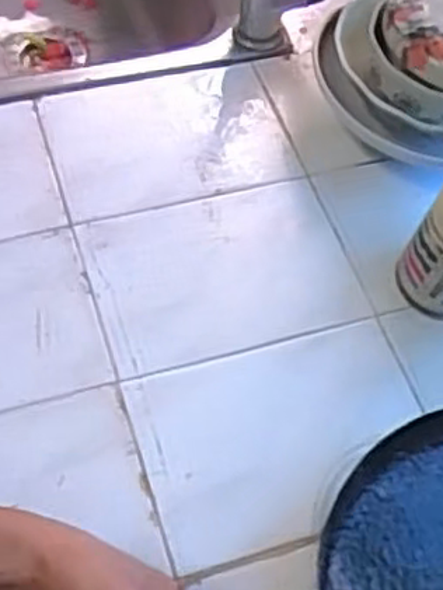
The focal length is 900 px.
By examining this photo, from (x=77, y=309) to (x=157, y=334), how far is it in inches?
2.64

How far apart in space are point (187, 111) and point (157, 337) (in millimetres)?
236

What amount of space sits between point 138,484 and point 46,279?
7.07 inches

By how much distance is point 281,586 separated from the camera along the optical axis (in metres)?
0.647

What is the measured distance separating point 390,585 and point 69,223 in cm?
37.0

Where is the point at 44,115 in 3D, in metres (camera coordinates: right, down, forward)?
(-0.163, -0.165, 0.804)

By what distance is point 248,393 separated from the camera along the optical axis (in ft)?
2.340

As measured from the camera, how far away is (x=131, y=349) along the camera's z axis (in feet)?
2.325

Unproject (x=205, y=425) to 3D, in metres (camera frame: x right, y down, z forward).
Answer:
(-0.013, 0.096, 0.695)

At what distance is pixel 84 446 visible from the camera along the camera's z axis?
0.672 meters

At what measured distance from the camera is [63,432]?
67.4cm

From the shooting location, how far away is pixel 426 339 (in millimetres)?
782

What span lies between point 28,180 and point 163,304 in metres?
0.167

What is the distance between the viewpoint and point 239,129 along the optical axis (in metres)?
0.837

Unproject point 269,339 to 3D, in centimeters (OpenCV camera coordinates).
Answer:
(3.8, 3.4, 73.4)

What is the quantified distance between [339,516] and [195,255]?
239mm

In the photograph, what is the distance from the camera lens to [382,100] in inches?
30.55

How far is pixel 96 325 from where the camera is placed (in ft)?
2.334
